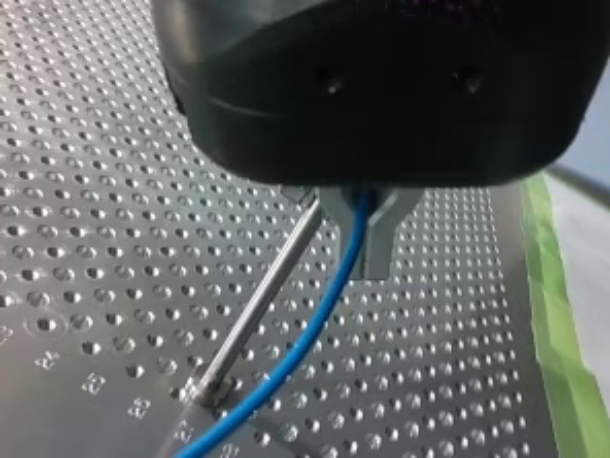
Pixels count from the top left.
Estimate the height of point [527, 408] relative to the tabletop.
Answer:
Its height is 0 mm.
